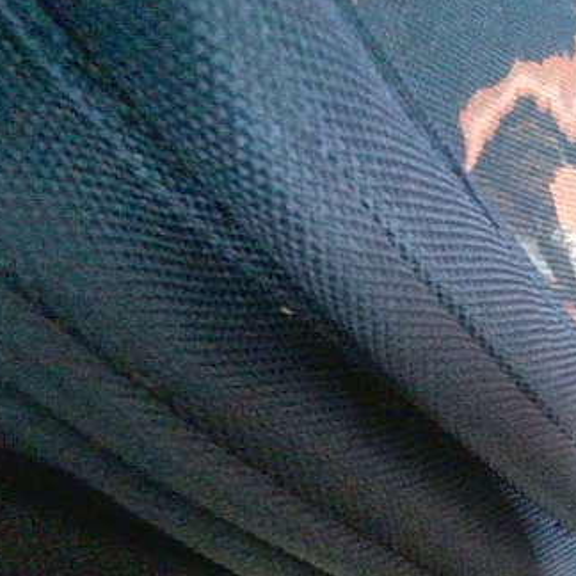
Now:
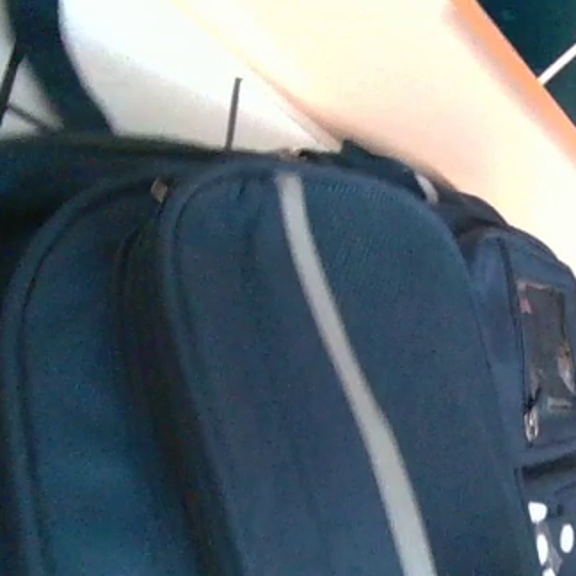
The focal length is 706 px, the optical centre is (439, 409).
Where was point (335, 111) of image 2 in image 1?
out of view
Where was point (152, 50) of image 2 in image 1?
out of view
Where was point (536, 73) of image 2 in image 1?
out of view
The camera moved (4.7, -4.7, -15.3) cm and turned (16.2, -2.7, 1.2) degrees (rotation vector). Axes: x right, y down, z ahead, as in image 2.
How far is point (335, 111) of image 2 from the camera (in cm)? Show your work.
Same point in image 1: out of view, so can't triangulate
Depth ≈ 43.1 cm
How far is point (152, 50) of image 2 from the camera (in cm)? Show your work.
Same point in image 1: out of view, so can't triangulate
Depth ≈ 33.6 cm
